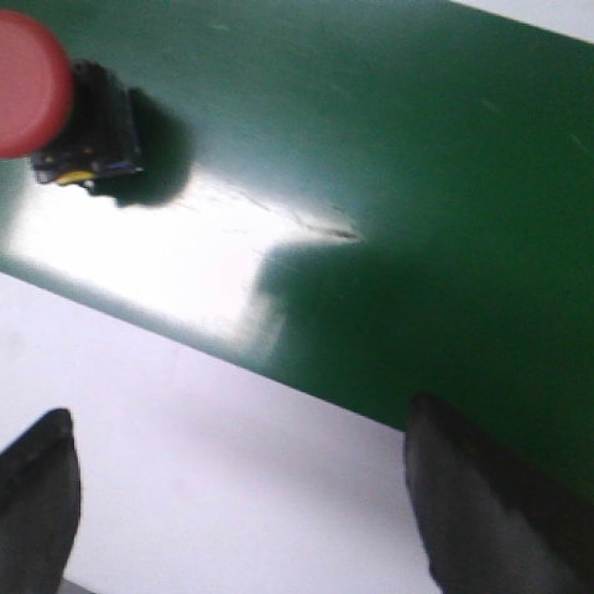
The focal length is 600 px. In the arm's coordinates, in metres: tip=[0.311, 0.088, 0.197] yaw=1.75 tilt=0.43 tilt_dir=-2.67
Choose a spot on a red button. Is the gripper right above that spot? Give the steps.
Red button: pixel (4, 86)
Where the gripper would land: (283, 385)
Error right in the picture ≈ -0.065 m
Error up in the picture ≈ 0.087 m
Picture right, in the arm's axes = (cos(yaw), sin(yaw)) = (cos(1.75), sin(1.75)) = (-0.178, 0.984)
Picture up, in the arm's axes = (-sin(yaw), cos(yaw)) = (-0.984, -0.178)
Move = error right × picture right + error up × picture up = -0.065 × (-0.178, 0.984) + 0.087 × (-0.984, -0.178) = (-0.074, -0.079) m
New position = tip + move = (0.311, 0.088) + (-0.074, -0.079) = (0.237, 0.009) m
Length of the move = √((-0.074)² + (-0.079)²) = 0.108 m
Lined up (within 0.02 m)? 0.108 ≥ 0.02, so no
